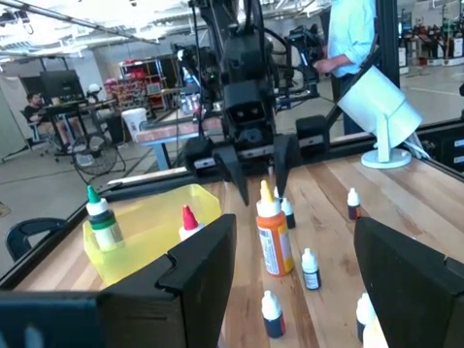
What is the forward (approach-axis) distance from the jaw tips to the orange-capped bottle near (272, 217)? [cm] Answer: approx. 23.1 cm
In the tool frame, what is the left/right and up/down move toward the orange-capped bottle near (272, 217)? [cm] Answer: 1.2 cm to the left / 11.2 cm down
